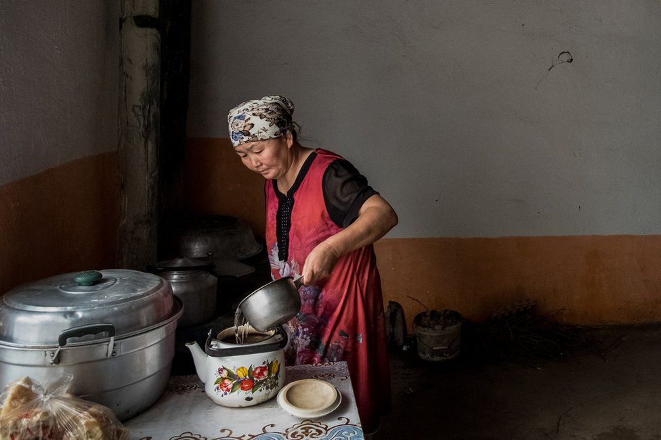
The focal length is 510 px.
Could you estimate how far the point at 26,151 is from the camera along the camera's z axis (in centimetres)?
143

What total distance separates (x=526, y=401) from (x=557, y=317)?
4.05 ft

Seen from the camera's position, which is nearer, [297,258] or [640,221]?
[297,258]

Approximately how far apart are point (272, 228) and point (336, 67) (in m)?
2.07

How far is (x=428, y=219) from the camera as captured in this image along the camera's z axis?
390 centimetres

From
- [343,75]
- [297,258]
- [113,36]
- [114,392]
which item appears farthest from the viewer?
[343,75]

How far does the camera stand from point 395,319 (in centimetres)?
376

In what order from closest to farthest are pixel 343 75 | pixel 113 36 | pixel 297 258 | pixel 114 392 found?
pixel 114 392
pixel 297 258
pixel 113 36
pixel 343 75

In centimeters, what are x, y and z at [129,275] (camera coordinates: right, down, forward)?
(-47, 13, 120)

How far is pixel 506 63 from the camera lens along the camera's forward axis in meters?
3.77

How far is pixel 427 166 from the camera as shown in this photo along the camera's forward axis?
384 centimetres

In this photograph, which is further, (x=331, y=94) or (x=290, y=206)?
(x=331, y=94)

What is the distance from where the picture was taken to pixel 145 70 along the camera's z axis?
2266 mm

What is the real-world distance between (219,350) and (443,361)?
2725 millimetres

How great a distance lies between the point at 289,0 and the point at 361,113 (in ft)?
3.03

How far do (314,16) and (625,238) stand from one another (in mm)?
2995

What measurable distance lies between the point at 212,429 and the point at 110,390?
0.23 metres

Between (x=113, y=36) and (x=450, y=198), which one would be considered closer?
(x=113, y=36)

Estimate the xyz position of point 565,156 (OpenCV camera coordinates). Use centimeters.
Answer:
(182, -49, 394)

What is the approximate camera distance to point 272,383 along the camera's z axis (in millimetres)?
1200

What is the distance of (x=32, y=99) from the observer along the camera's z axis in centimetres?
147

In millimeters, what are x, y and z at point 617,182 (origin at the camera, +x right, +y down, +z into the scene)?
(2278, -298, 4031)

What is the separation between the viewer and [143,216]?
7.74 feet
